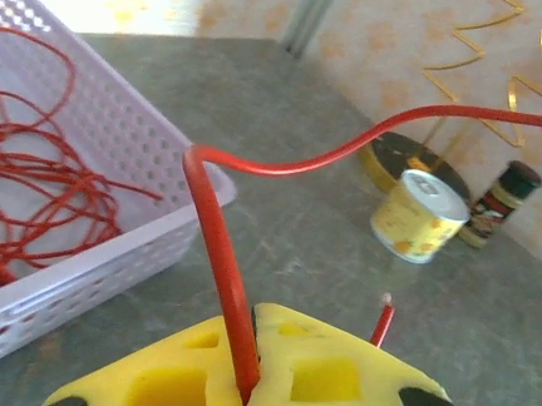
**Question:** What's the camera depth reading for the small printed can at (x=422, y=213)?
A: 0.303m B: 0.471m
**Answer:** B

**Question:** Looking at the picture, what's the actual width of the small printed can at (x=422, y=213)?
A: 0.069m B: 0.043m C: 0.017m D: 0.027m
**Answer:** A

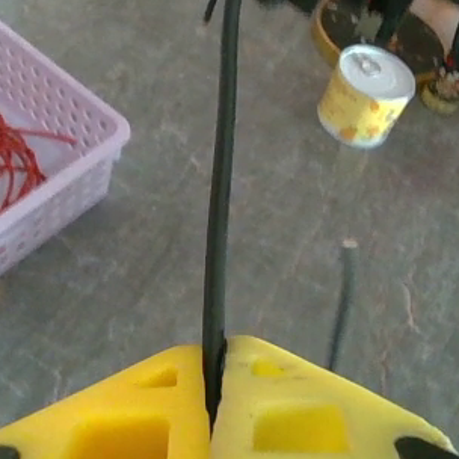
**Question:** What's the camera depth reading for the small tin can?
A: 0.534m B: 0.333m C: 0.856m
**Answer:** A

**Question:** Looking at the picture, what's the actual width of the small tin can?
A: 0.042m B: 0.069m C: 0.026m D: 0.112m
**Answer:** B

